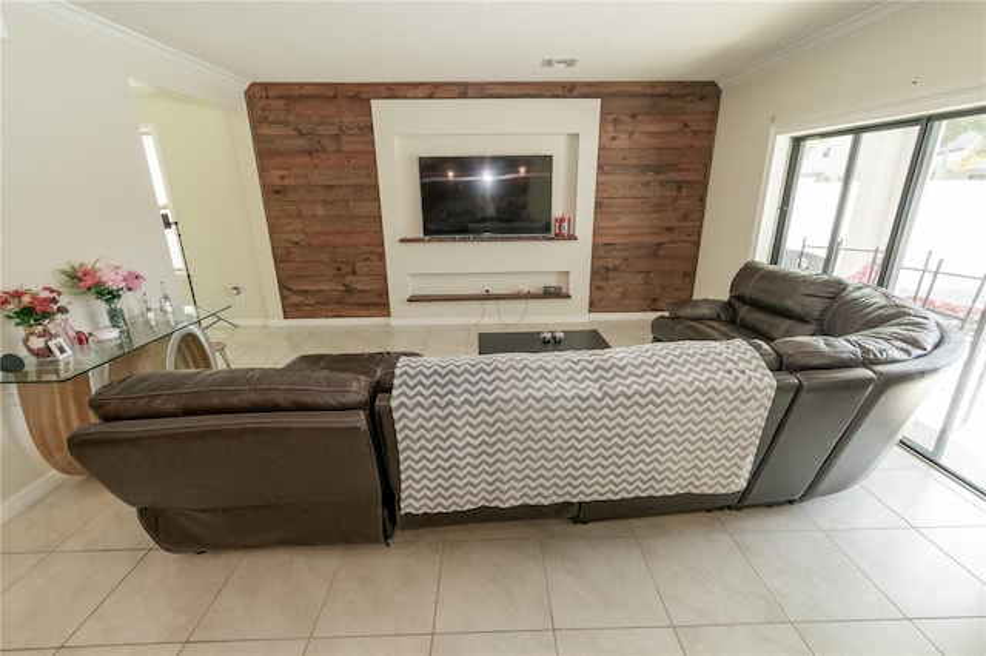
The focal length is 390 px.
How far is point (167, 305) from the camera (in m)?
2.553
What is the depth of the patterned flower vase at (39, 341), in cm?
182.5
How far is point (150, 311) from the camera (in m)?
2.434
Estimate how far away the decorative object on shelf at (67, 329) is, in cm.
196.9
